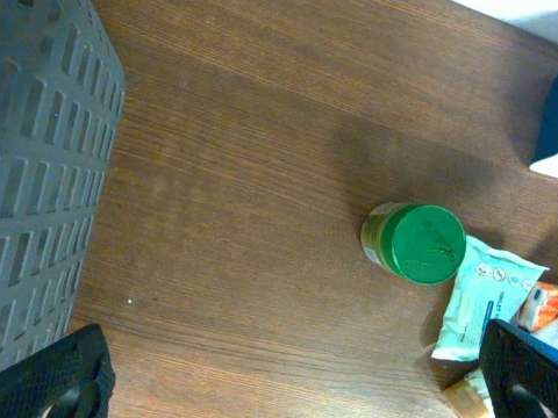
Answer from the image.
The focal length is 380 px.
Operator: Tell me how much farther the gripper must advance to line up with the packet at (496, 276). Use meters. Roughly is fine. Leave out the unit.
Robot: 0.24
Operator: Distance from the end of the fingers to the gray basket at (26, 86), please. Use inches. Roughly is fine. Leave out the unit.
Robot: 6
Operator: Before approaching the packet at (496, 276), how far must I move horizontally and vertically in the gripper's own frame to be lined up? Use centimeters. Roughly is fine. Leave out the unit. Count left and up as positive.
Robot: -20, -16
